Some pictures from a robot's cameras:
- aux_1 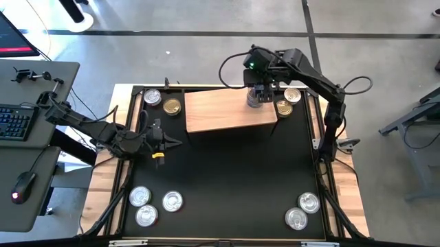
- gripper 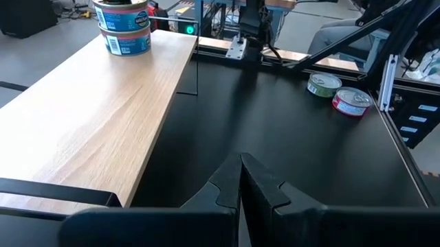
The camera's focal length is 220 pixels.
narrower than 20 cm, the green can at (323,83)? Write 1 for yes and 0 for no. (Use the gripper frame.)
1

